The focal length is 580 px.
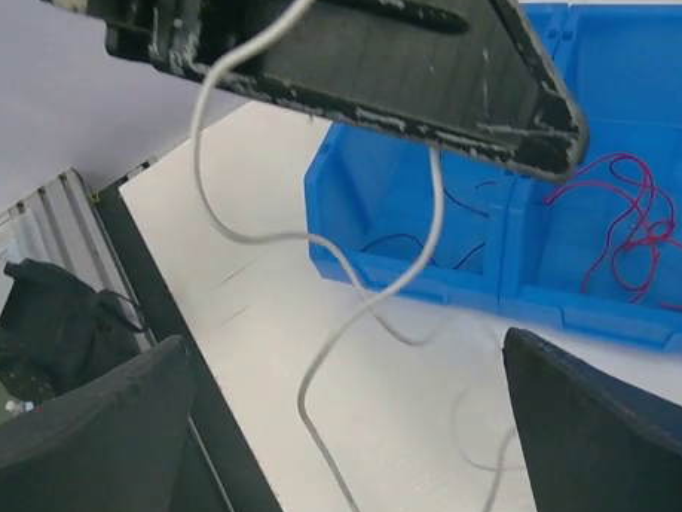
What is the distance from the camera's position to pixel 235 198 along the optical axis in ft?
1.98

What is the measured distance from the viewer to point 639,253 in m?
0.44

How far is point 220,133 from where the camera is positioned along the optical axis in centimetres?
66.8

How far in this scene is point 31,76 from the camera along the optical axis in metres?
0.62

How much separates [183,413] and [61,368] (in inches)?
12.14

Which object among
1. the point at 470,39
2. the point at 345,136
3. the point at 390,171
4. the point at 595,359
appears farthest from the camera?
the point at 390,171

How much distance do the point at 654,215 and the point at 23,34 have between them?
0.61 metres

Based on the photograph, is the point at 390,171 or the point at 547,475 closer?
the point at 547,475

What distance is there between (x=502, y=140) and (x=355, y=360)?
364mm

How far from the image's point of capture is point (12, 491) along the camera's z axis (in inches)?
2.79

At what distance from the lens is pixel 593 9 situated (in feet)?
1.45

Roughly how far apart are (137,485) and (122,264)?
1.729 ft

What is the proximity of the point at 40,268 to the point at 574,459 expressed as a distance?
1.316ft

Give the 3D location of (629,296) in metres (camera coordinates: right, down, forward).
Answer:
(0.215, 0.030, 0.424)

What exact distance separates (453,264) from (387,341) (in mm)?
85

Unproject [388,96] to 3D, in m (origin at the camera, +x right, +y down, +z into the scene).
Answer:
(0.010, -0.032, 0.118)

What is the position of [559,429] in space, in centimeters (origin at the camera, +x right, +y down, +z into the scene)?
(4.2, 3.4, 11.0)

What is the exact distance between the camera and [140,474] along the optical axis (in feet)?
0.37

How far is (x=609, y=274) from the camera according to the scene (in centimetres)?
43.7

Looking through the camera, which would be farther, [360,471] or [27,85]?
[27,85]

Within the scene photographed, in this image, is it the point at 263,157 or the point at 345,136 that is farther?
the point at 263,157

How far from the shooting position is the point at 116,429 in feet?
0.33

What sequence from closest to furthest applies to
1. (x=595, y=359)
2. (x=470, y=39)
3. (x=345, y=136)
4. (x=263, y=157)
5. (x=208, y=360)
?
(x=470, y=39)
(x=595, y=359)
(x=345, y=136)
(x=208, y=360)
(x=263, y=157)
